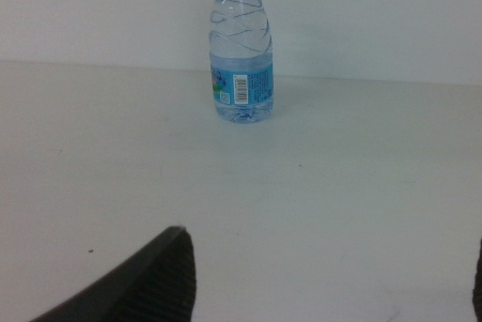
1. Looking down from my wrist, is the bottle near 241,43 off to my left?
Yes
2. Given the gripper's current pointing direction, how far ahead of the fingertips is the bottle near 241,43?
Roughly 38.3 cm
